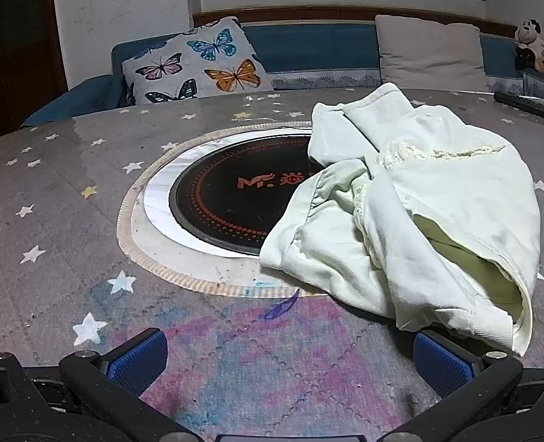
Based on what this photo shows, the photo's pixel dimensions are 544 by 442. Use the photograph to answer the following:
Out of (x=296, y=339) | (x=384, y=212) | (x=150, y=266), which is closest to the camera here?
(x=296, y=339)

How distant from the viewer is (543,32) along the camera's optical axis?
67.01 inches

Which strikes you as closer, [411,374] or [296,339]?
[411,374]

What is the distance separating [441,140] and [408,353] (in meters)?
0.282

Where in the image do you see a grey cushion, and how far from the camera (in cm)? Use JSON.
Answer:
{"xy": [433, 53], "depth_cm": 170.8}

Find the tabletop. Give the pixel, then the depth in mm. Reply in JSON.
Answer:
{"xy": [31, 197], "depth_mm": 376}

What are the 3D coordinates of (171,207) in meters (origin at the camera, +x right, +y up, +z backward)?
(-0.091, 0.013, -0.338)

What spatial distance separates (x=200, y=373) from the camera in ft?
0.599

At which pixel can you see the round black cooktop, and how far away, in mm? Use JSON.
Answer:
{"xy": [232, 197], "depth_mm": 344}

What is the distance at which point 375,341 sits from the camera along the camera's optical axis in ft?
0.631

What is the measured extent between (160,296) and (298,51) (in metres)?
1.854

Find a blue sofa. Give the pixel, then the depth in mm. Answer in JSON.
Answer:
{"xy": [314, 48], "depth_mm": 1826}

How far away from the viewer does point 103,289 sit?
9.48 inches

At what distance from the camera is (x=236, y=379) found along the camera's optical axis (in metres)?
0.179

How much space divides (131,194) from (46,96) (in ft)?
7.299

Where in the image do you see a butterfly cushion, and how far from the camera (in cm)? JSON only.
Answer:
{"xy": [196, 63], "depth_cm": 161.4}

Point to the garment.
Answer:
(412, 218)

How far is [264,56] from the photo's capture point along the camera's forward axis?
6.013 ft

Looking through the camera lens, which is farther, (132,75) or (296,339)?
(132,75)

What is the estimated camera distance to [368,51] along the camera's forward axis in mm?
1838

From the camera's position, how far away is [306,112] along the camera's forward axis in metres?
0.537

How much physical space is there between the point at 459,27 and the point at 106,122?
6.158ft

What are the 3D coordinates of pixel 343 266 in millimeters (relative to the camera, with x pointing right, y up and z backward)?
(43, -28, -230)
